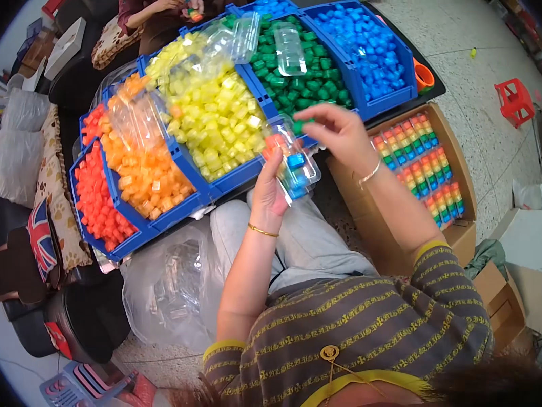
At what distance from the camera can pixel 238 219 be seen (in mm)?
483

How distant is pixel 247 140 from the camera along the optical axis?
41.9 cm

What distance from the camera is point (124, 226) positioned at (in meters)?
0.454

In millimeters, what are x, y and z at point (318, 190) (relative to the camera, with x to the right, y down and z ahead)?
(208, -56, 905)

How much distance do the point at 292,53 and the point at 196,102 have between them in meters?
0.221

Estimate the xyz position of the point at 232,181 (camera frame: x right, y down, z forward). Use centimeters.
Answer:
(-8.4, -4.9, 44.8)

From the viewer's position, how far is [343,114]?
26.0 centimetres

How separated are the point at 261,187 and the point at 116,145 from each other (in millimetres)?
373

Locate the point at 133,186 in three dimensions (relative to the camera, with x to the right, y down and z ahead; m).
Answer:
(-0.316, -0.040, 0.402)

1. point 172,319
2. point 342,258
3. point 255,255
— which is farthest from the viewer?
point 172,319

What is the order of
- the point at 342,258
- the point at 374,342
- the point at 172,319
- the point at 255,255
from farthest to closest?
the point at 172,319 > the point at 342,258 > the point at 255,255 > the point at 374,342

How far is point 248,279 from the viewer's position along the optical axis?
0.343 m

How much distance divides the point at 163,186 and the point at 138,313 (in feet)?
2.130

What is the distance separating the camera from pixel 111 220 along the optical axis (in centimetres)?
43.0

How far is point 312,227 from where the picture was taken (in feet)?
1.579

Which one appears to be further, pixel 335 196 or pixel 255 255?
pixel 335 196

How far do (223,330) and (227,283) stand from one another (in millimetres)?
90

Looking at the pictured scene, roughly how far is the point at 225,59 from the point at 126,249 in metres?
0.545

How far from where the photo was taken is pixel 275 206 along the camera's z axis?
357mm

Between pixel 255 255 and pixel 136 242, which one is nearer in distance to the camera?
pixel 255 255

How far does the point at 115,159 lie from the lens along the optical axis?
1.267 feet

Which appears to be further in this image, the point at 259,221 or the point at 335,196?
the point at 335,196

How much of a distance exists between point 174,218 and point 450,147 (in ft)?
2.724
